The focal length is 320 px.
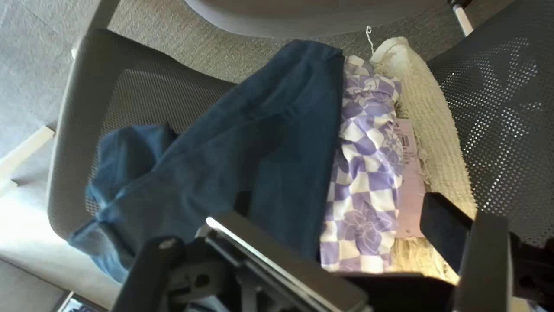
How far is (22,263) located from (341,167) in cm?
450.8

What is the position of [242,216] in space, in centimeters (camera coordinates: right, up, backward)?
(-1.4, -2.3, -12.4)

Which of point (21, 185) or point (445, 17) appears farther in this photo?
point (21, 185)

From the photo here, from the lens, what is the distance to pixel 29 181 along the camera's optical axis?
7.846 ft

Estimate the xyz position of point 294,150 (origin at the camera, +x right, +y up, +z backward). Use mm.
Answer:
(12, 6, -240)

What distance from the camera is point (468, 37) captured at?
0.329 meters

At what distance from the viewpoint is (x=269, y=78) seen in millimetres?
259

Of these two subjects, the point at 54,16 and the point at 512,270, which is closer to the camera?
the point at 512,270

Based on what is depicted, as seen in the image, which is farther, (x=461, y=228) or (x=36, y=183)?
(x=36, y=183)

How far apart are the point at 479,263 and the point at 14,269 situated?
182.18 inches

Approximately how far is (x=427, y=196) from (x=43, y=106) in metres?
2.213

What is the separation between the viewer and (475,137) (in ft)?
0.901

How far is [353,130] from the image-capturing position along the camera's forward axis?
235 millimetres

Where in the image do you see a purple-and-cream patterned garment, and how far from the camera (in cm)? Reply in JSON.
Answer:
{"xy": [366, 173], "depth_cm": 22.6}

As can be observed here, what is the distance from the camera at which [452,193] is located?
0.785 feet

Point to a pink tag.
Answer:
(410,190)

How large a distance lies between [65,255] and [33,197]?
878mm

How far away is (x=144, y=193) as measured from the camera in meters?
0.238

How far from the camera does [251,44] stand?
4.474 ft
